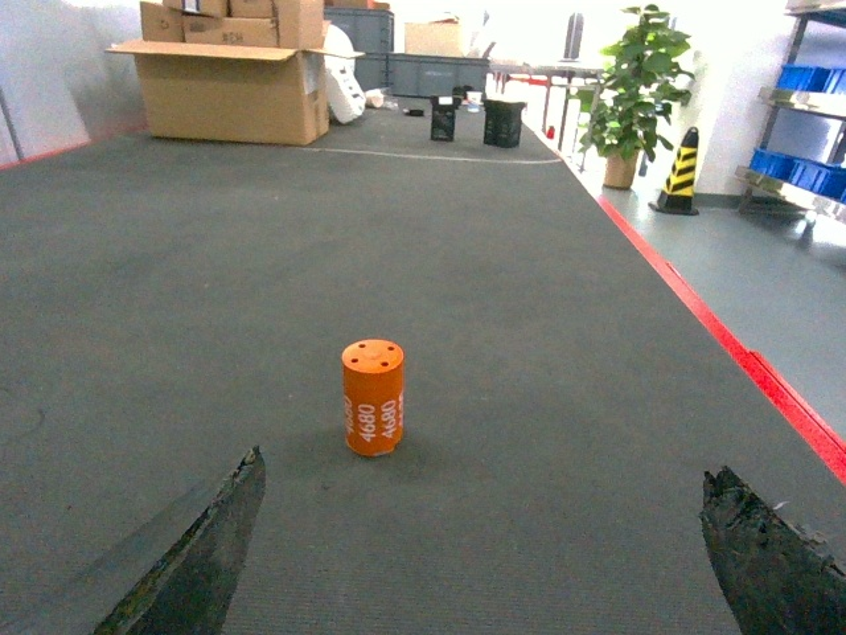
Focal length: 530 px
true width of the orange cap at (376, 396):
4 cm
